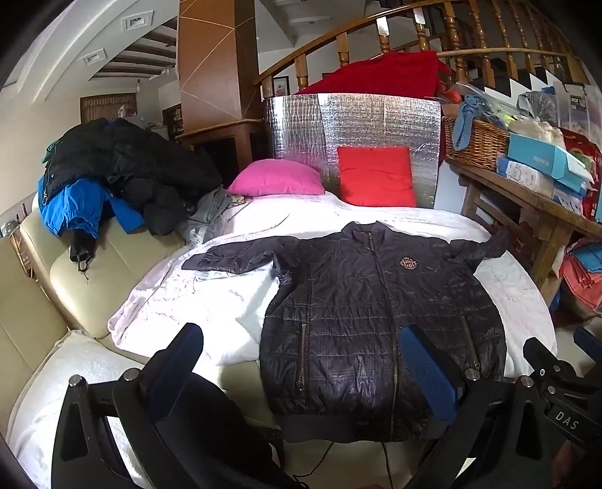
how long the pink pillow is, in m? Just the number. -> 0.368
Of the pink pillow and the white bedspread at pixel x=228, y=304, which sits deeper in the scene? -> pink pillow
